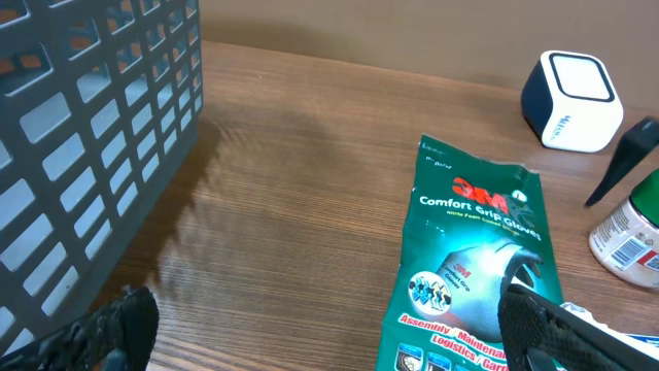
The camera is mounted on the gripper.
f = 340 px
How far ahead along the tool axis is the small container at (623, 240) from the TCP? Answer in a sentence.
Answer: Depth-wise, along the approach, the small container at (623, 240) lies in front of the fingers by 15.7 centimeters.
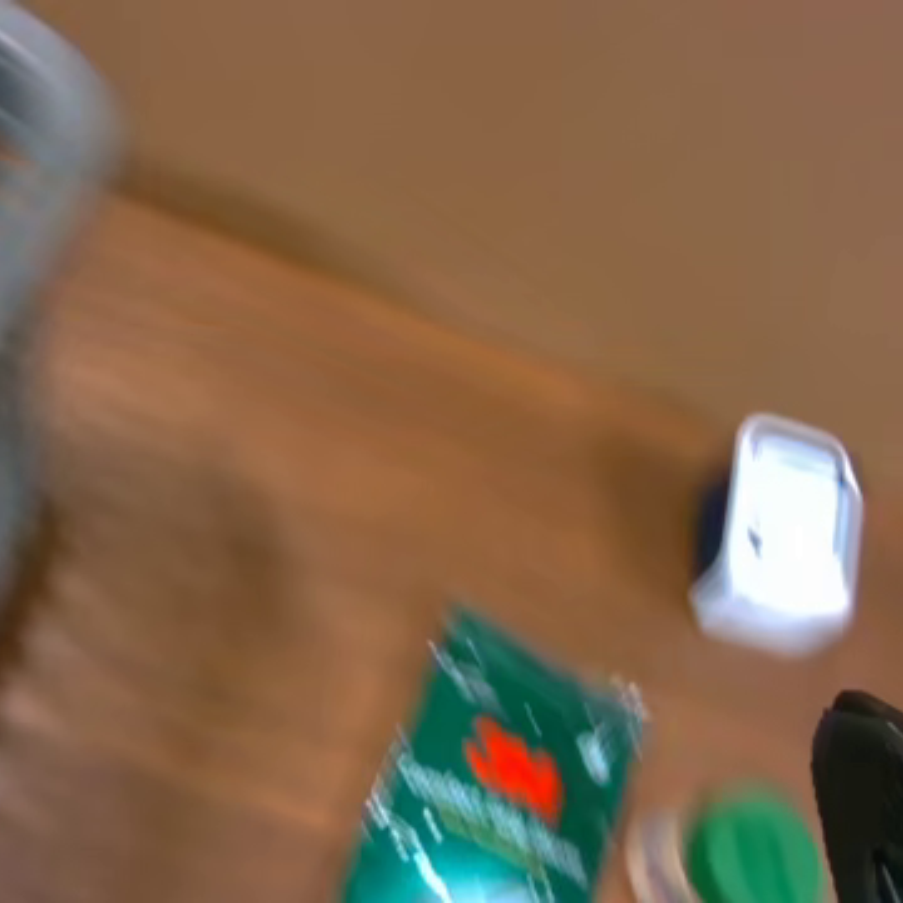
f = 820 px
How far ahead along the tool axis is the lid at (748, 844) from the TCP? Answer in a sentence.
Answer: Depth-wise, along the approach, the lid at (748, 844) lies in front of the fingers by 20.5 centimeters.
